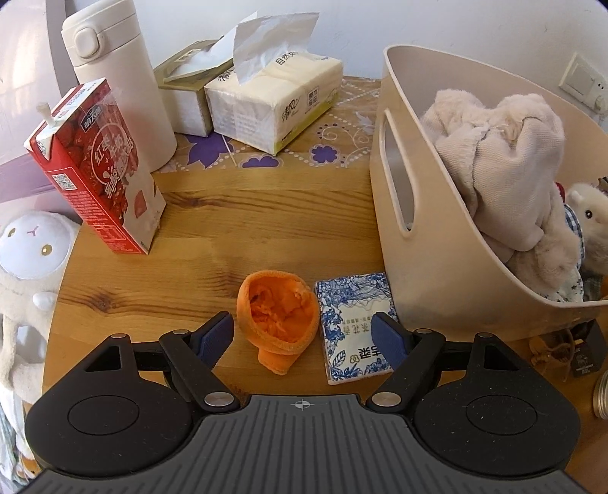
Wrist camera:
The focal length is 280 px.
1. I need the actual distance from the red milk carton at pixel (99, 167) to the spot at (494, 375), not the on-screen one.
About 8.2 inches
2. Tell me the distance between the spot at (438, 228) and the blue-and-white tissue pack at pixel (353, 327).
About 3.4 inches
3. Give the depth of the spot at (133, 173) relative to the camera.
About 6.6 inches
